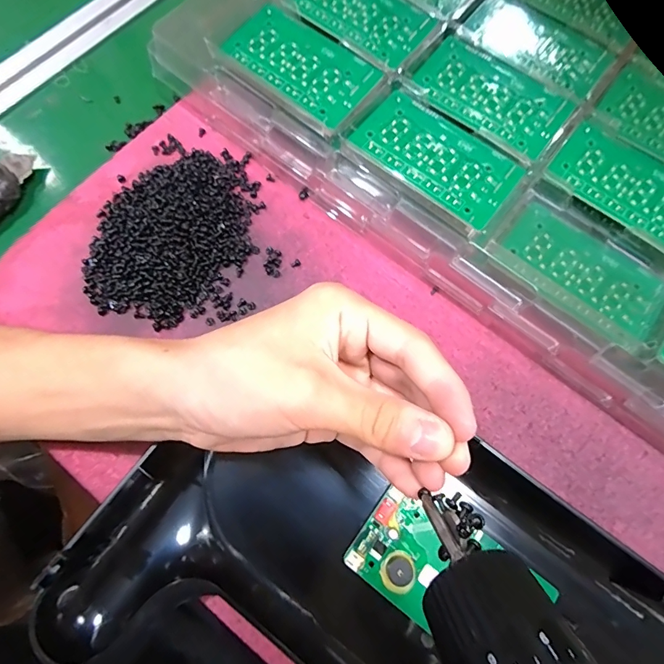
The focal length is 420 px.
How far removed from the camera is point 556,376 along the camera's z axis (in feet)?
0.913

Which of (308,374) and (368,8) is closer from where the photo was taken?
(308,374)

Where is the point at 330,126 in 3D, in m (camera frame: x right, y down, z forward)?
(-0.001, -0.137, 0.278)

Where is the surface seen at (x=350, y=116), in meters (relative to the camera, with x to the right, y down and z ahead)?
(0.013, -0.145, 0.282)

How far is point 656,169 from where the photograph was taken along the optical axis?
28.6cm

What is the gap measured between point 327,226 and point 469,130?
4.61 inches

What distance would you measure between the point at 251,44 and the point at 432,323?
0.770ft

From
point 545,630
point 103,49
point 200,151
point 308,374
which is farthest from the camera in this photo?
point 103,49

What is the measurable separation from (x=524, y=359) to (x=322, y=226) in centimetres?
16.7

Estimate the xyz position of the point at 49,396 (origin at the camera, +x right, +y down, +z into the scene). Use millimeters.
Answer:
(-127, 29, 188)

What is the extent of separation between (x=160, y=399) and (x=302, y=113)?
0.692ft

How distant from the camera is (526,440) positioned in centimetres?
26.5

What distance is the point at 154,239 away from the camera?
0.280 m

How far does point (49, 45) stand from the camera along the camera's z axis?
13.80 inches

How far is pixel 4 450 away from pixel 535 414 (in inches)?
36.62

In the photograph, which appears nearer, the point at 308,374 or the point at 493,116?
the point at 308,374

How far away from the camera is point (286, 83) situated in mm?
286

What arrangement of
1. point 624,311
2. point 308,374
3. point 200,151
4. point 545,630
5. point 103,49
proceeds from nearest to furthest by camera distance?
point 545,630, point 308,374, point 624,311, point 200,151, point 103,49

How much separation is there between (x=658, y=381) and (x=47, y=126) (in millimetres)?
468

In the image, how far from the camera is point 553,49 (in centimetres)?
31.3

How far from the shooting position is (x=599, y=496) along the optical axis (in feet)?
0.849

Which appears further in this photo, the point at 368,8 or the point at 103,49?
the point at 103,49

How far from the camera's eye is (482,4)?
32.6cm
